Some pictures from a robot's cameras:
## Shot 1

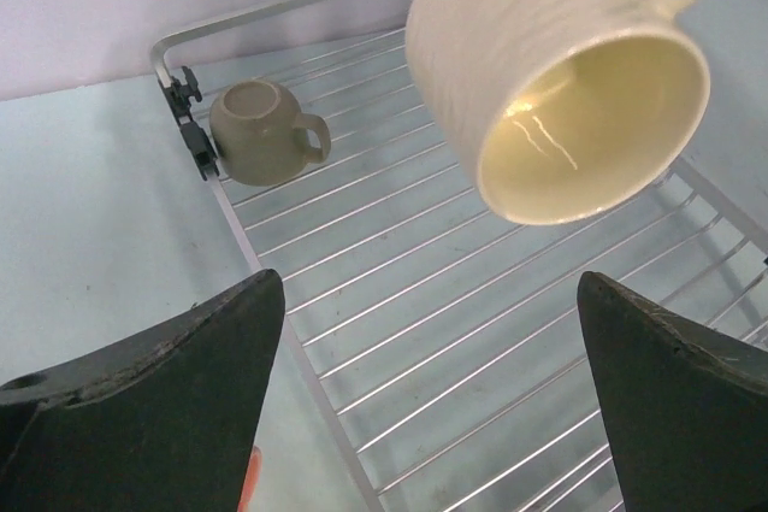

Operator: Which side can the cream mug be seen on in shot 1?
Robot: right
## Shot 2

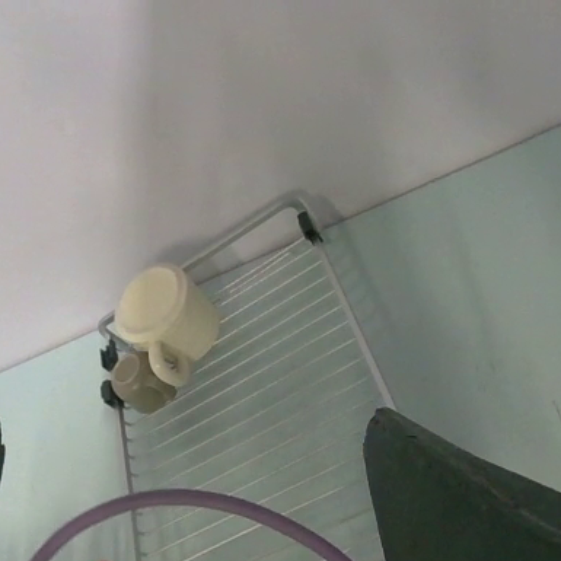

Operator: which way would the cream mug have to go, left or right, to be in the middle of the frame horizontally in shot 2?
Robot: right
